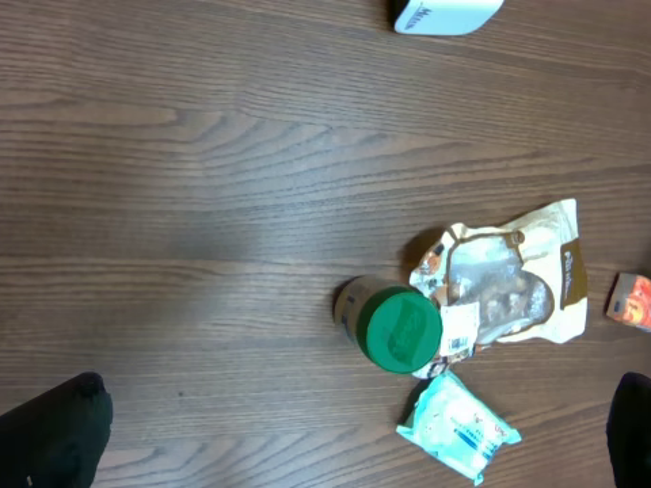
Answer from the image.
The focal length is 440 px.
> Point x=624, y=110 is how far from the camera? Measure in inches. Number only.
19.2
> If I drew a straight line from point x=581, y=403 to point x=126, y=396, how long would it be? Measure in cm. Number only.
48.6
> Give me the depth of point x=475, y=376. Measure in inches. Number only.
18.1
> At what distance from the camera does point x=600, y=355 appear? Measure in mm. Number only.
506
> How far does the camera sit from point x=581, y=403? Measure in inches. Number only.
19.8
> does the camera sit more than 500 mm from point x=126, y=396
Nope.
